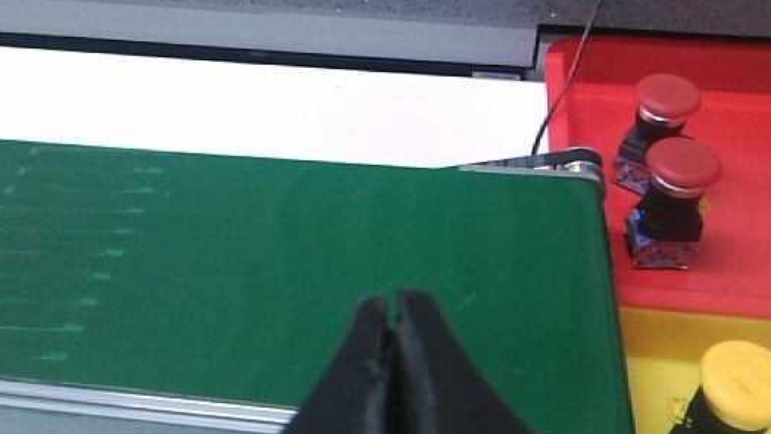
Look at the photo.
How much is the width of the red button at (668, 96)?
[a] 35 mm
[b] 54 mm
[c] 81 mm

a

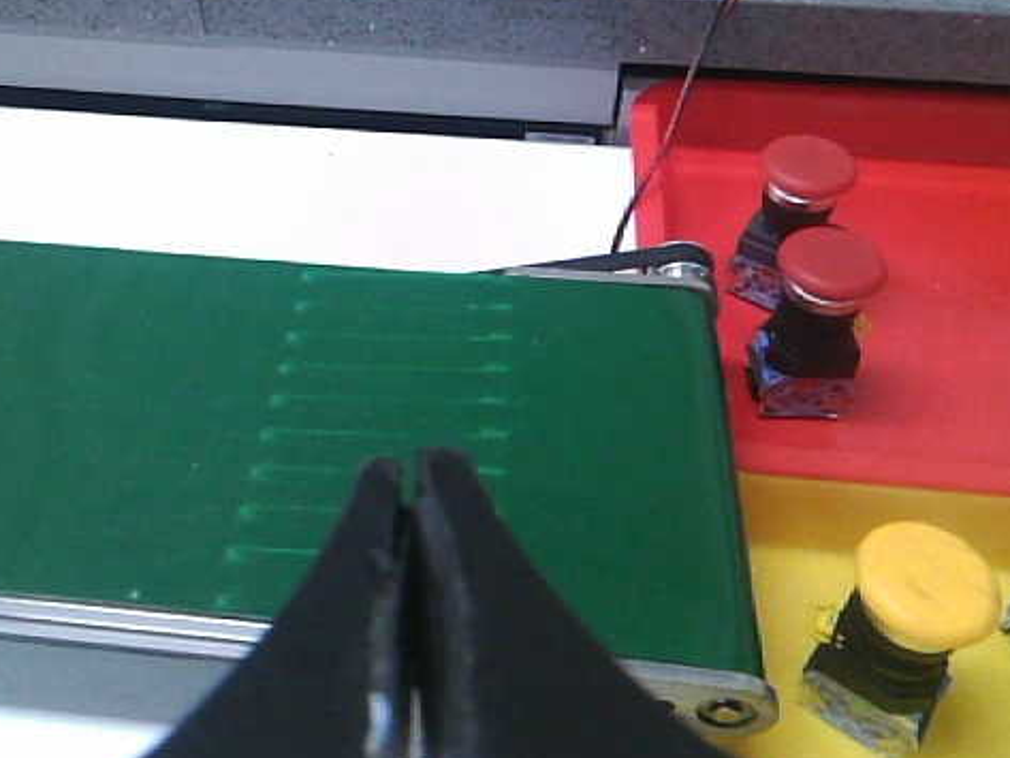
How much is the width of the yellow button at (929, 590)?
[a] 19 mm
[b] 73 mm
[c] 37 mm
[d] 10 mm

c

